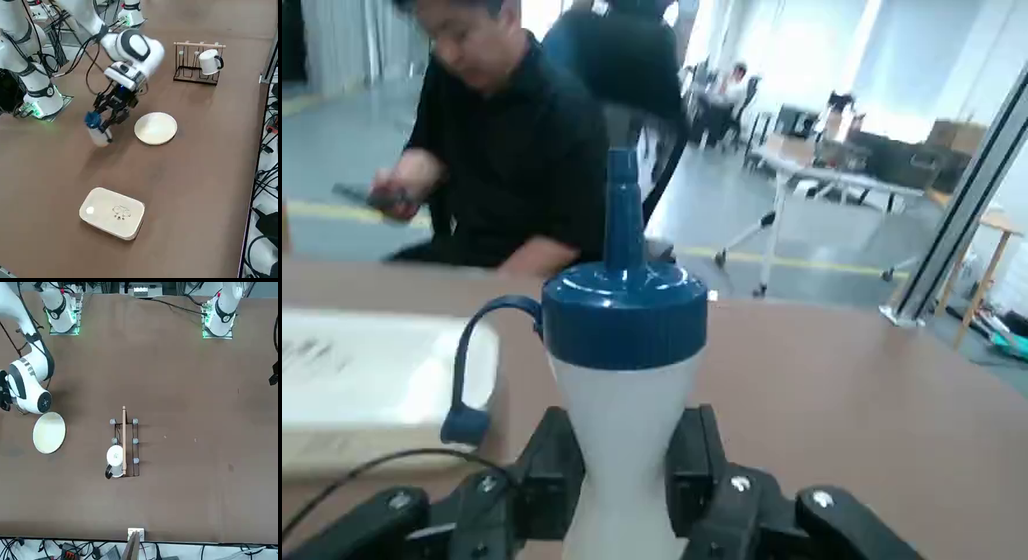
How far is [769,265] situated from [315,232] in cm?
229.2

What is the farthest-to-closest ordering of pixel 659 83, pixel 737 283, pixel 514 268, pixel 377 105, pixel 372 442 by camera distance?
pixel 377 105 > pixel 737 283 > pixel 659 83 > pixel 514 268 > pixel 372 442

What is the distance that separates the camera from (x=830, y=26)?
195.17 inches

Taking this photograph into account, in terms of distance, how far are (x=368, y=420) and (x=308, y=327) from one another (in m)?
0.116

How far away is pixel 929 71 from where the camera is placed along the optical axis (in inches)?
164.46

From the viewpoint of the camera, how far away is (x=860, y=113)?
467.0 cm

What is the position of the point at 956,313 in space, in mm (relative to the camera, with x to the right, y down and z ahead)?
(1975, 188, 2956)

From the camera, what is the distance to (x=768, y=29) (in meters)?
5.269

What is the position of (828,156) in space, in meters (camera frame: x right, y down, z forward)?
(0.899, -0.679, 2.384)

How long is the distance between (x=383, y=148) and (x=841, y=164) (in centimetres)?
326.5

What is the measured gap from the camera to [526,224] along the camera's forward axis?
35.84 inches

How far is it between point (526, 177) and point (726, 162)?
535.7 cm

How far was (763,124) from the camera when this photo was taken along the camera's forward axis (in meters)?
5.502

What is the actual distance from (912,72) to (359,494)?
5305 mm

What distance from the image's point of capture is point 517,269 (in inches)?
34.86

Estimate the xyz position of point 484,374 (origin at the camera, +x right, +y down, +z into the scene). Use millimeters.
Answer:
(-135, 70, 348)

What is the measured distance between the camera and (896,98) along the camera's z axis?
176.31 inches

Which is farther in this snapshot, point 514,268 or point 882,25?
point 882,25

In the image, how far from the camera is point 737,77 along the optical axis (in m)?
5.299

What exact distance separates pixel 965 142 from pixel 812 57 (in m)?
3.200

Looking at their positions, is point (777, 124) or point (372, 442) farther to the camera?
point (777, 124)

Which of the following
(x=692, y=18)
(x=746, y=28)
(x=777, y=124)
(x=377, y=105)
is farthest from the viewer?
(x=746, y=28)

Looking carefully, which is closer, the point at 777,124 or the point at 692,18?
the point at 692,18
